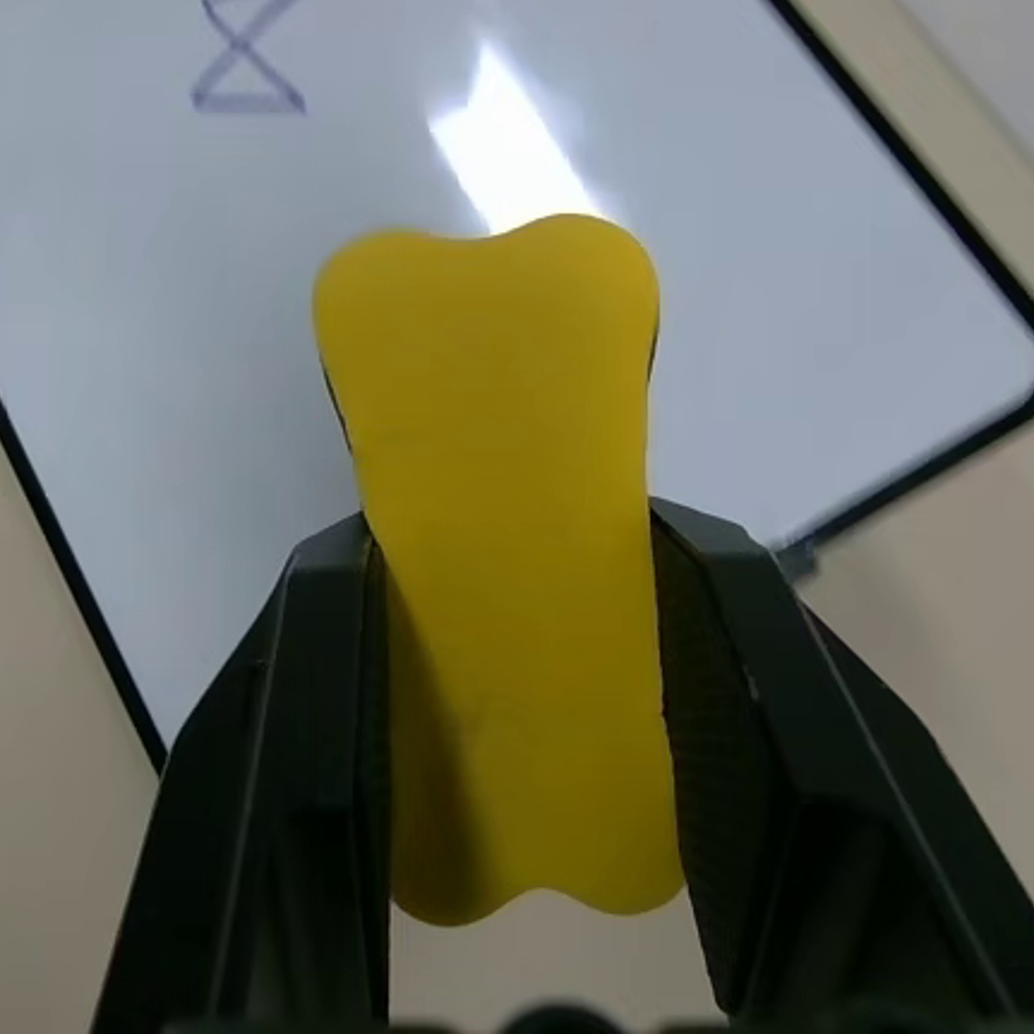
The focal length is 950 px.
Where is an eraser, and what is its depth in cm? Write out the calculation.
Pixel: (505, 581)
Edges: (481, 239), (526, 890)
Apparent span = √((526 - 481)² + (890 - 239)²) = 653 px
Actual span ≈ 6.3 cm
Depth = focal length · actual span / apparent span = 950 · 6.3 / 653 = 9.2 cm
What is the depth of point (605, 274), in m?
0.095
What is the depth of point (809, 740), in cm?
6.3
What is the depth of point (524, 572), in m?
0.089
